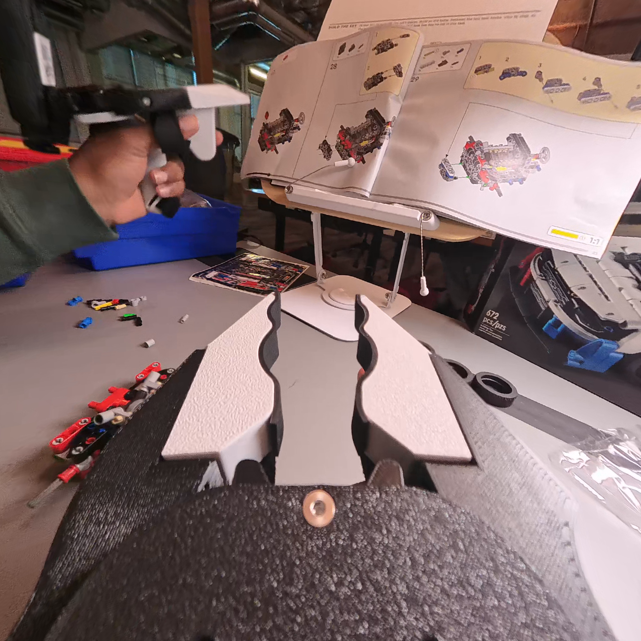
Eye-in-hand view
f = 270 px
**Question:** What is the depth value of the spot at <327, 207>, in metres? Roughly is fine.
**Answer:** 0.37 m

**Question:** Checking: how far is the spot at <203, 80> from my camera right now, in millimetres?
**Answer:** 3641 mm

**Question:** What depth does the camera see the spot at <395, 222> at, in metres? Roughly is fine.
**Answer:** 0.34 m

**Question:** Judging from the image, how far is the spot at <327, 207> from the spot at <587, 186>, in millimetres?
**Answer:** 278 mm

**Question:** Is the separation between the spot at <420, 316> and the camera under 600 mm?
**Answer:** Yes

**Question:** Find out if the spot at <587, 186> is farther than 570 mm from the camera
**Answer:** No

